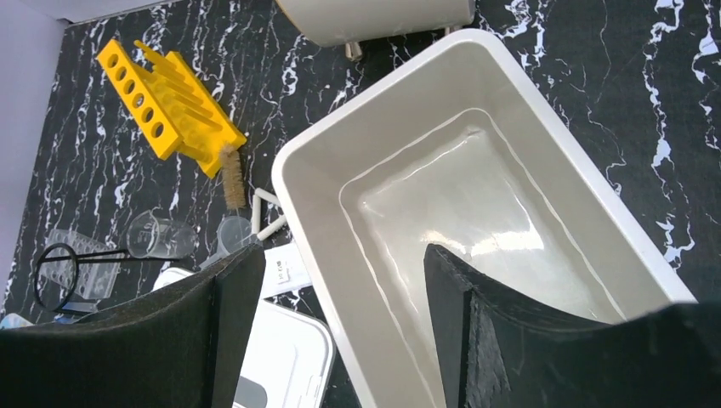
Along where the gripper points, the separation between its tips and the white tub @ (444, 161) is 22.3 cm.
Relative to the end effector, the white tub falls on the right.
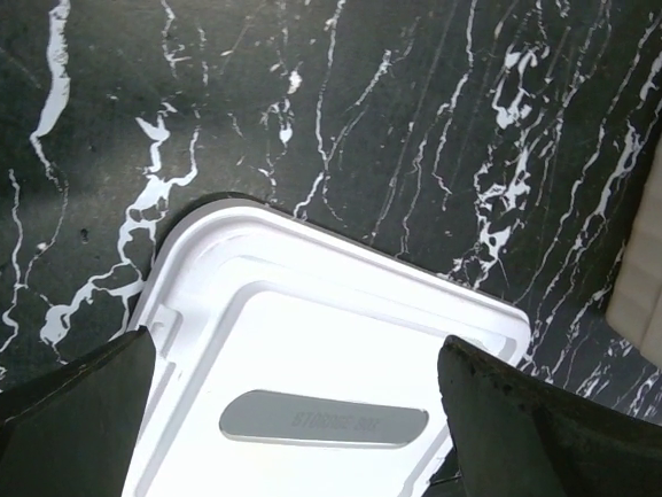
Along where the gripper points, the separation between its tips and the lid @ (293, 444) is 3.6 cm.
